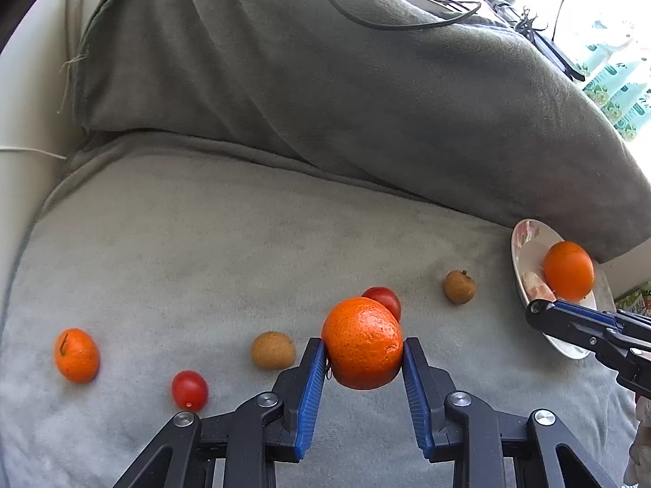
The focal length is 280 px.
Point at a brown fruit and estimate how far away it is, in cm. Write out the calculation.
Pixel: (460, 287)
Opposite edges: (446, 296), (470, 277)
Span in pixels = √((470 - 446)² + (296 - 277)²) = 31 px
Actual span ≈ 2.6 cm
Depth = focal length · actual span / span in pixels = 280 · 2.6 / 31 = 23.5 cm
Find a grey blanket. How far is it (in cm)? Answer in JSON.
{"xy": [457, 117], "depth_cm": 18.8}
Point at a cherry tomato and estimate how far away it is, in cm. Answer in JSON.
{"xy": [188, 385], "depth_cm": 13.2}
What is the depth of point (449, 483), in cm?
16.5
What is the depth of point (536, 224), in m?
0.313
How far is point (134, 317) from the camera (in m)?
0.148
